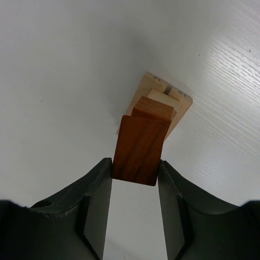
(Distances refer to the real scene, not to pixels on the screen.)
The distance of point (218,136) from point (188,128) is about 3.2 cm.
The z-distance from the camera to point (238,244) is 3.8 cm.
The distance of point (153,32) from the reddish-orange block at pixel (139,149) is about 12.0 cm.
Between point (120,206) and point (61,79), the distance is 19.0 cm.
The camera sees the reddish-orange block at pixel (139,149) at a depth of 13.7 cm.
